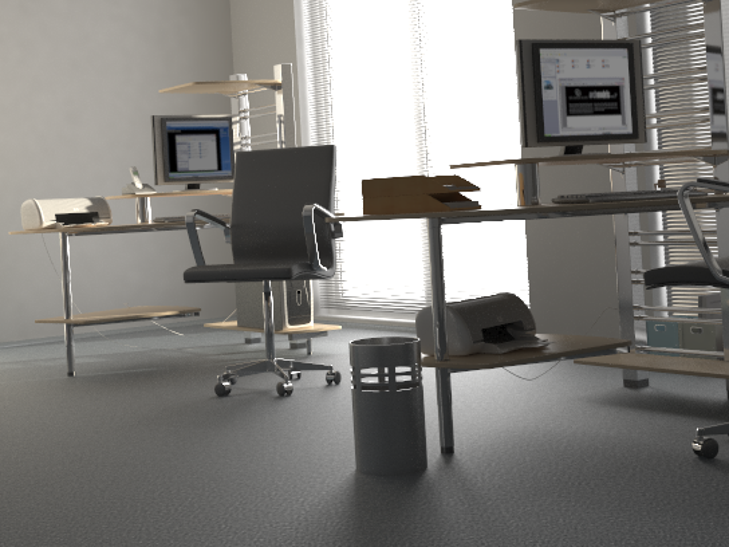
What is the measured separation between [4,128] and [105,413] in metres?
3.32

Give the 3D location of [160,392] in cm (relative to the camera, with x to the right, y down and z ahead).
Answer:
(-89, 52, 520)

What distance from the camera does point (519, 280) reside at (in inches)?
260

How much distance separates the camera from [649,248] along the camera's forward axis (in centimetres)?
565

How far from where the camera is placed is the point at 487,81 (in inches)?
256

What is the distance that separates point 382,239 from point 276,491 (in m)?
4.16

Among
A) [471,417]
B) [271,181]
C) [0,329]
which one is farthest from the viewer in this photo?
[0,329]

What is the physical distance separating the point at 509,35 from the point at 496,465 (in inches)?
134

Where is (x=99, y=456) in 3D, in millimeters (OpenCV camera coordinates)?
(-859, 592, 3862)

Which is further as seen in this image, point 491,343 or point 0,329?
point 0,329

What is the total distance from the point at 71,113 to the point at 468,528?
5554 mm

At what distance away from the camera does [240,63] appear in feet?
27.4

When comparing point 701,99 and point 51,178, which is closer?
point 701,99

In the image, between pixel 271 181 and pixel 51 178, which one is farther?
pixel 51 178

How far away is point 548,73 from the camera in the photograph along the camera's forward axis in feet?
13.6

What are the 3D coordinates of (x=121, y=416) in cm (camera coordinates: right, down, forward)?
(-95, 55, 462)

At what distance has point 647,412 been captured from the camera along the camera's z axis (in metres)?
4.18

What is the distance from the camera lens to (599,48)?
424cm

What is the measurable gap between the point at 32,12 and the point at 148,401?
3589mm

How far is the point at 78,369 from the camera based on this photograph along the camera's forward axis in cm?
612

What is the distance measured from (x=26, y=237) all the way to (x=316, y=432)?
4015mm

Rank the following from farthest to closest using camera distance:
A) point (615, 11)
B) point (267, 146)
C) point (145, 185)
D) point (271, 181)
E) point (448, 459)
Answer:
point (267, 146), point (145, 185), point (271, 181), point (615, 11), point (448, 459)

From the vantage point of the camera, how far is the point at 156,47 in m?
8.04
